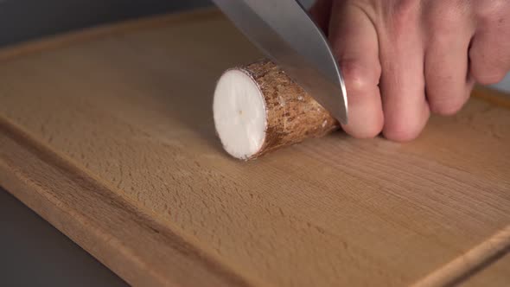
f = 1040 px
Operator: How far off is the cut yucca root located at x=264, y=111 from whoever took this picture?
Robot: About 55.0 centimeters.
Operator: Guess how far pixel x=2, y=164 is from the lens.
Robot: Around 56.0 centimeters.
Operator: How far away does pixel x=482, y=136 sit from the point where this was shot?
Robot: It's 59.7 centimeters away.
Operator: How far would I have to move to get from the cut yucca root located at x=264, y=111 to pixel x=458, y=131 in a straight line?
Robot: 12.5 centimeters or so.
